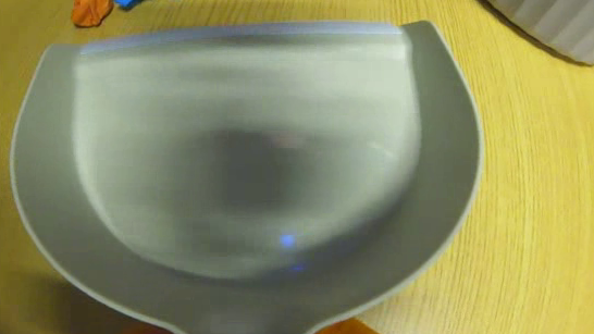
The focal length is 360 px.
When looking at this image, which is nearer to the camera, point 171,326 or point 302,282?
point 171,326

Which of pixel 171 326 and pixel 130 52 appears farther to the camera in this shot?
pixel 130 52

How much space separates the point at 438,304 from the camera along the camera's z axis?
0.142 m

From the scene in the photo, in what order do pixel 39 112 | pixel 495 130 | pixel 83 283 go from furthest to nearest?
pixel 495 130 > pixel 39 112 > pixel 83 283

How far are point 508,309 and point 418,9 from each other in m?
0.207

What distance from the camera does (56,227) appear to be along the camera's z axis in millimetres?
113

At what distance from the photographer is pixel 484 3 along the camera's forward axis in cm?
20.7

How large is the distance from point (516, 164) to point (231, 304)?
16.3 cm

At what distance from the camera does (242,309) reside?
4.67 inches

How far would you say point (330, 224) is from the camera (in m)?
0.148

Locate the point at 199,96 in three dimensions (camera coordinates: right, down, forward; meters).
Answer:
(-0.046, -0.038, 0.159)

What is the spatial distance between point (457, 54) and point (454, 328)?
0.170 m

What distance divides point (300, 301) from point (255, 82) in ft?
0.371

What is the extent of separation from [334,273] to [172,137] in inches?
3.93

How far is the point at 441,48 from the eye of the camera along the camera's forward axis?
14.6cm

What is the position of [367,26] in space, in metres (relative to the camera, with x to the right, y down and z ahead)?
(0.039, -0.081, 0.166)

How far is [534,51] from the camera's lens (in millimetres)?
195

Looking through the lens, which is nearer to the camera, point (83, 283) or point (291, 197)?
point (83, 283)

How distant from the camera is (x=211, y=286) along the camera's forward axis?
0.430 ft

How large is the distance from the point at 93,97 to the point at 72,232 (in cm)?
8.3

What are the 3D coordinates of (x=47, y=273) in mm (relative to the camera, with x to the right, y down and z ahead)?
(-120, 63, 133)

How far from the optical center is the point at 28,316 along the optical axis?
124mm

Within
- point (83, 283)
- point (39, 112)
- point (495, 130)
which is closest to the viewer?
point (83, 283)
